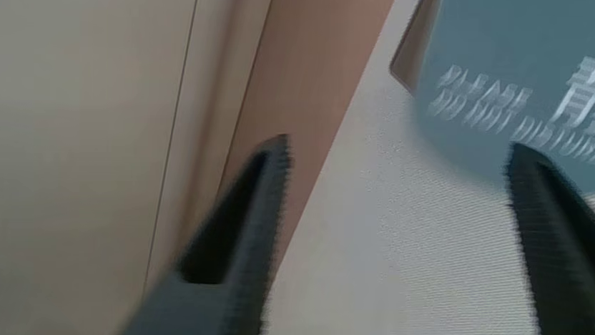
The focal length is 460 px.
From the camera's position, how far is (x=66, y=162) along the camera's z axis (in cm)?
50.0

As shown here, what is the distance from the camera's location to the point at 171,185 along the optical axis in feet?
1.904

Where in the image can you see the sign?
(583, 39)

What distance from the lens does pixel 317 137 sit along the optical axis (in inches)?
16.51

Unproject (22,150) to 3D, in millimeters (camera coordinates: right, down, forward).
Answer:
(-258, -15, 473)

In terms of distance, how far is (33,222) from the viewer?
1.764ft

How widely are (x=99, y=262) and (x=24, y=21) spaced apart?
1.090 ft

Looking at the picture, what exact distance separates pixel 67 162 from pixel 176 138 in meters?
0.108

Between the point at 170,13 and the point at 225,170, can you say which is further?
the point at 225,170

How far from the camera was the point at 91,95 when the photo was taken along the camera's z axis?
461 millimetres

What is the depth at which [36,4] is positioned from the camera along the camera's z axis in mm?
389

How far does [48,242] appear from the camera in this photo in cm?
56.7

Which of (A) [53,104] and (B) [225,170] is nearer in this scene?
(A) [53,104]

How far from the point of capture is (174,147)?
54.0cm

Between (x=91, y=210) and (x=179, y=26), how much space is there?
0.811ft

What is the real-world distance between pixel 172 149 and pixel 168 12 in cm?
16.3

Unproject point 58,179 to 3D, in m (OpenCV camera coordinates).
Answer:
(-0.244, 0.013, 0.511)
